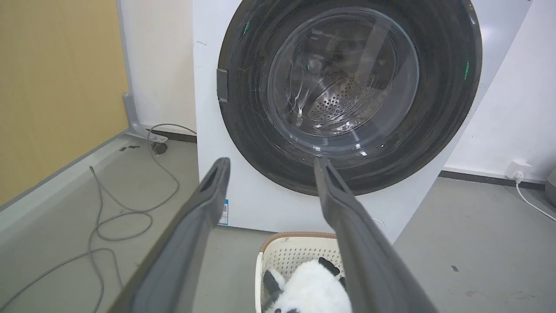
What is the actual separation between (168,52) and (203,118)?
0.65m

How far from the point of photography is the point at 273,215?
62.8 centimetres

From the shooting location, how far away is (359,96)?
1.597ft

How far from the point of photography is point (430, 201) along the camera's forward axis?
3.100 ft

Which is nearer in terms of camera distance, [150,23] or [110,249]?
[110,249]

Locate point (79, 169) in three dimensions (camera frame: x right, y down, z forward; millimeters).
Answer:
(-776, 70, 814)

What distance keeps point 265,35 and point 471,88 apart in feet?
1.28

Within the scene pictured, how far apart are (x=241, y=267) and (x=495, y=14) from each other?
2.594ft

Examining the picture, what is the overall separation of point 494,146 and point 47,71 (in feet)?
6.22

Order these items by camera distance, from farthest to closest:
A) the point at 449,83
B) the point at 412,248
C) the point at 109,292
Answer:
the point at 412,248 → the point at 109,292 → the point at 449,83

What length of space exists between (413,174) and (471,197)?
84.3cm

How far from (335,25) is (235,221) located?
569mm

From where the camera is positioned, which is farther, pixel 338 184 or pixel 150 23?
pixel 150 23

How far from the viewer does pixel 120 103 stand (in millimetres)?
941

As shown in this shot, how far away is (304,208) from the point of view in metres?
0.61

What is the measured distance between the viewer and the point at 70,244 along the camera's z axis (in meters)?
0.58

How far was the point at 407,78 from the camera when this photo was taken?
17.14 inches

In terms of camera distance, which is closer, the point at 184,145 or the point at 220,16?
the point at 220,16

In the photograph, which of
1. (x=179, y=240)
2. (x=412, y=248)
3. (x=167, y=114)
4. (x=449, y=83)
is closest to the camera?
(x=179, y=240)

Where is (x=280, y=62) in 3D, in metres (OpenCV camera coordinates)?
(0.009, -0.184, 0.439)

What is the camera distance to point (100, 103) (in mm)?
842

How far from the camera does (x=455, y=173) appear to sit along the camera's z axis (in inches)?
43.76

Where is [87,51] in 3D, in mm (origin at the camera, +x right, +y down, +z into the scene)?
(-685, -367, 743)
